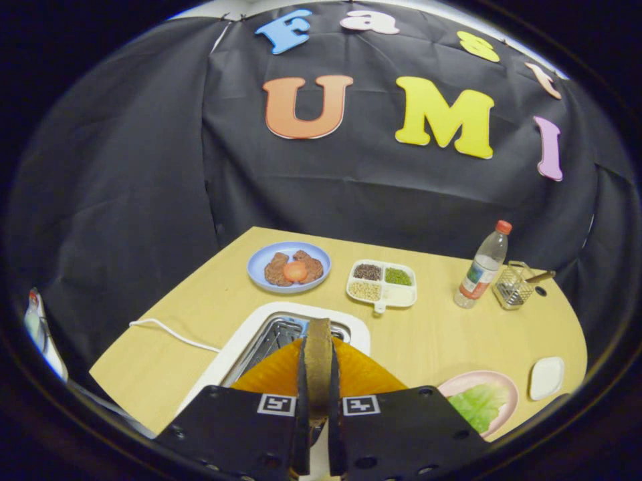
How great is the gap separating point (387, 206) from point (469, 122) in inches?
19.32

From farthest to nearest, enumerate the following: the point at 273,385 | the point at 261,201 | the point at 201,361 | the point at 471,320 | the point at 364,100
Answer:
the point at 261,201 → the point at 364,100 → the point at 471,320 → the point at 201,361 → the point at 273,385

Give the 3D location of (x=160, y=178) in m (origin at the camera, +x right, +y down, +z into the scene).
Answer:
(-0.561, -0.249, 0.560)

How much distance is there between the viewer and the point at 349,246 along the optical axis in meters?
0.665

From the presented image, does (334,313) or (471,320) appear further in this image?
(471,320)

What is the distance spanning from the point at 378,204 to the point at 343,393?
0.704 m

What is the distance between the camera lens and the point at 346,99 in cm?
57.5

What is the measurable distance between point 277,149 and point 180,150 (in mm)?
377

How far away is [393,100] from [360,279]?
0.662 metres

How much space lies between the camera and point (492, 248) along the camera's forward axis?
1.061ft

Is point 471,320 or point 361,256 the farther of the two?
point 361,256

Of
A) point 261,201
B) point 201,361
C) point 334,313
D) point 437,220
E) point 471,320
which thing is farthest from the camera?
point 261,201

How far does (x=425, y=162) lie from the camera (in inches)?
23.99

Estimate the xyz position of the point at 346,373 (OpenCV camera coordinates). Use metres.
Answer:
(0.012, 0.077, 0.088)

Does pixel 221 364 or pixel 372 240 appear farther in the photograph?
pixel 372 240

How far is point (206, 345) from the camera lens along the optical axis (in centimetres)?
29.2

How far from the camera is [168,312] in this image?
344 mm

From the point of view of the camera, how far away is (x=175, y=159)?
590 millimetres

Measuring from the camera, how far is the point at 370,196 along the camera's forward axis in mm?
706

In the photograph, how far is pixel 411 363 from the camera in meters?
0.282

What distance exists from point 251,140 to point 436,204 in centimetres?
71.2

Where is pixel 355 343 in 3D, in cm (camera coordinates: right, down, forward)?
(3.0, 10.3, 16.6)

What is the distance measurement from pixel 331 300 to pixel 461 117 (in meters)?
0.780
